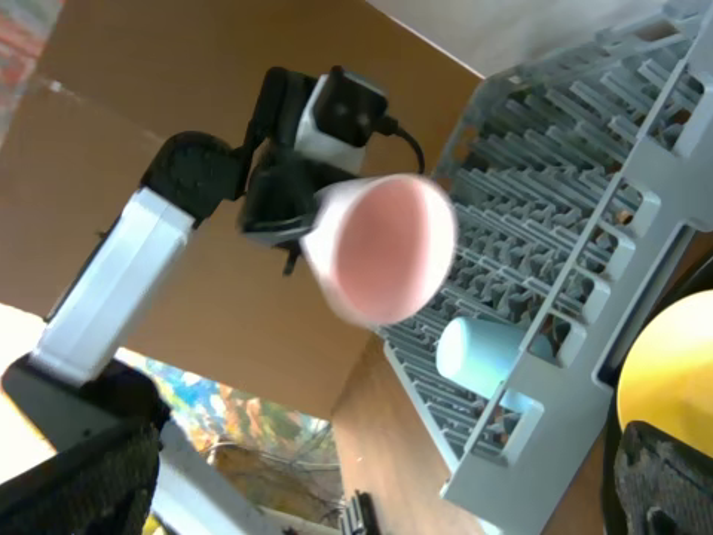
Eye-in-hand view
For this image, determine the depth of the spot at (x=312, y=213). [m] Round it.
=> 0.30 meters
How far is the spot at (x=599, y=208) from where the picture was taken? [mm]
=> 367 millimeters
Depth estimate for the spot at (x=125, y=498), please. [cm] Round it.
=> 9 centimeters
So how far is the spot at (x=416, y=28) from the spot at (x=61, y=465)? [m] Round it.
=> 1.00 meters
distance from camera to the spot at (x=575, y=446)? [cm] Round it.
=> 40 centimeters
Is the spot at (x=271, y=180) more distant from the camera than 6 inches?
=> yep
